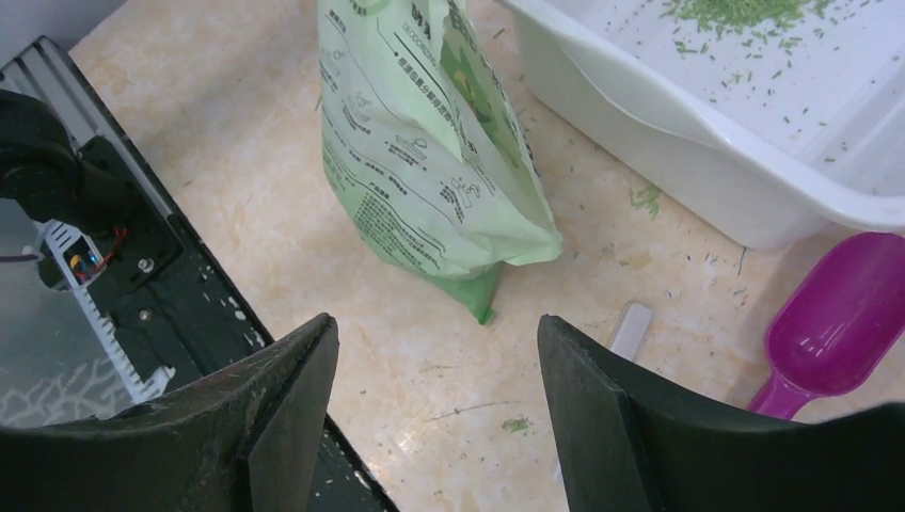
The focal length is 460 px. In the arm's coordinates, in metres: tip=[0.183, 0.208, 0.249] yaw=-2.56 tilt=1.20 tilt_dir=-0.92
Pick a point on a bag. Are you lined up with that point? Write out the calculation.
Bag: at (428, 160)
Spot straight below the gripper: (499, 378)
Offset right in the picture ≈ -0.033 m
Offset up in the picture ≈ 0.132 m
Picture right, in the arm's axes = (cos(yaw), sin(yaw)) = (cos(-2.56), sin(-2.56)) = (-0.836, -0.549)
Picture up, in the arm's axes = (-sin(yaw), cos(yaw)) = (0.549, -0.836)
Move = offset right × picture right + offset up × picture up = -0.033 × (-0.836, -0.549) + 0.132 × (0.549, -0.836) = (0.100, -0.092) m
Target = tip + move = (0.183, 0.208) + (0.100, -0.092) = (0.283, 0.116) m
Distance to move = √(0.100² + (-0.092)²) = 0.136 m
Lined up (within 0.02 m)? 0.136 ≥ 0.02, so no
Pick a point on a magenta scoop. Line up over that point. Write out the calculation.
Magenta scoop: at (834, 331)
Spot straight below the gripper: (499, 378)
Offset right in the picture ≈ 0.233 m
Offset up in the picture ≈ 0.024 m
Picture right, in the arm's axes = (cos(yaw), sin(yaw)) = (cos(-2.56), sin(-2.56)) = (-0.836, -0.549)
Picture up, in the arm's axes = (-sin(yaw), cos(yaw)) = (0.549, -0.836)
Move = offset right × picture right + offset up × picture up = 0.233 × (-0.836, -0.549) + 0.024 × (0.549, -0.836) = (-0.182, -0.148) m
Target = tip + move = (0.183, 0.208) + (-0.182, -0.148) = (0.001, 0.060) m
Distance to move = √((-0.182)² + (-0.148)²) = 0.235 m
Lined up to begin with (within 0.02 m)? 0.235 ≥ 0.02, so no
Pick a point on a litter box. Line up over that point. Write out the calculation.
Litter box: at (774, 91)
Spot straight below the gripper: (499, 378)
Offset right in the picture ≈ 0.245 m
Offset up in the picture ≈ 0.232 m
Picture right, in the arm's axes = (cos(yaw), sin(yaw)) = (cos(-2.56), sin(-2.56)) = (-0.836, -0.549)
Picture up, in the arm's axes = (-sin(yaw), cos(yaw)) = (0.549, -0.836)
Move = offset right × picture right + offset up × picture up = 0.245 × (-0.836, -0.549) + 0.232 × (0.549, -0.836) = (-0.077, -0.328) m
Target = tip + move = (0.183, 0.208) + (-0.077, -0.328) = (0.106, -0.120) m
Distance to move = √((-0.077)² + (-0.328)²) = 0.337 m
Lined up to begin with (within 0.02 m)? 0.337 ≥ 0.02, so no
